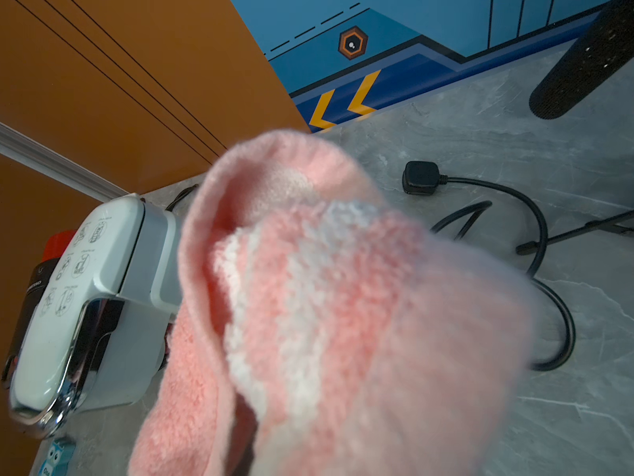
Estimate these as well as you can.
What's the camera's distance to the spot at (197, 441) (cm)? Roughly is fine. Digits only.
10
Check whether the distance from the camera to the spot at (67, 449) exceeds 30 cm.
Yes
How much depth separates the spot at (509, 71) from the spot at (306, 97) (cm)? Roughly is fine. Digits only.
10
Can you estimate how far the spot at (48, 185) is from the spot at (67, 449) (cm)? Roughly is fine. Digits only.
56
